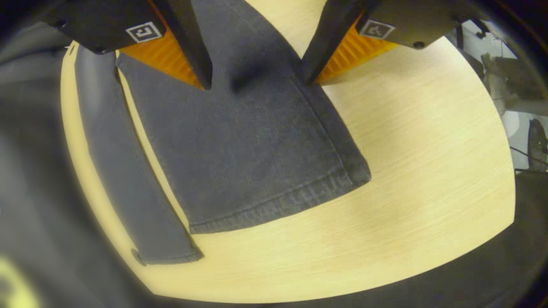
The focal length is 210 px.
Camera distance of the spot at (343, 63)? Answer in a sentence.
The spot at (343, 63) has a depth from the camera of 4.6 in.
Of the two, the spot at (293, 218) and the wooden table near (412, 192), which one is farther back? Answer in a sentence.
Out of the spot at (293, 218) and the wooden table near (412, 192), the one further from the camera is the spot at (293, 218).
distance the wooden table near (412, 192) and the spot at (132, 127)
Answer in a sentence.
Going straight from the wooden table near (412, 192) to the spot at (132, 127) covers 15.1 in.
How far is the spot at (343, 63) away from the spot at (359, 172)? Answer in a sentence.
The actual distance between the spot at (343, 63) and the spot at (359, 172) is close to 4.0 in.
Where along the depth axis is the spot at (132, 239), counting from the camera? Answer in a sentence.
The depth of the spot at (132, 239) is 13.1 in.
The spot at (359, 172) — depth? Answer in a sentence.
Measured from the camera, the spot at (359, 172) is 6.5 in away.
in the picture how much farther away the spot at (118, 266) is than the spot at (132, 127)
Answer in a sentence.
The depth of the spot at (118, 266) exceeds that of the spot at (132, 127) by 9.7 in.
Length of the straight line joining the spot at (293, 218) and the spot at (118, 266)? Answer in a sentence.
Measured point to point, the spot at (293, 218) and the spot at (118, 266) are 32.2 in apart.
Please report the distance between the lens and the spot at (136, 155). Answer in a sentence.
The spot at (136, 155) lies at roughly 10.8 in from the camera.
